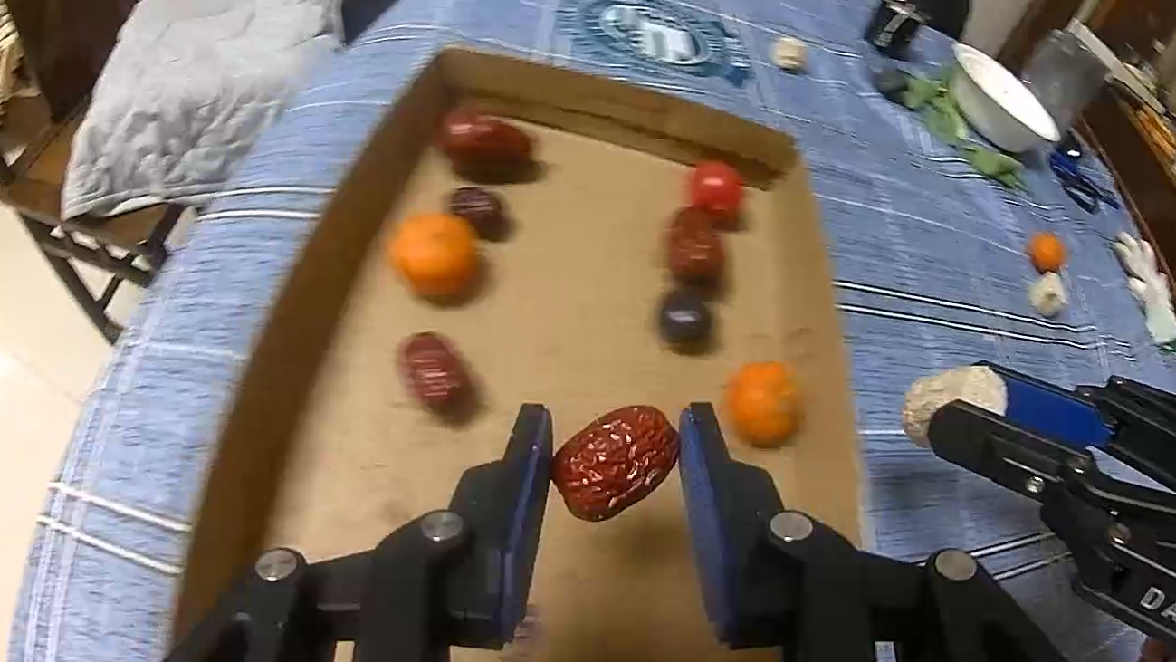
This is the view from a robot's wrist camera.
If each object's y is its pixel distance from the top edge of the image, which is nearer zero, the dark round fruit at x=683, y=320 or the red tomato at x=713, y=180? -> The red tomato.
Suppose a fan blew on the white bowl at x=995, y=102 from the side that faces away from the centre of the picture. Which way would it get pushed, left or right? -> Left.
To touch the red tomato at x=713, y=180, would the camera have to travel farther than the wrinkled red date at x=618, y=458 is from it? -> Yes.
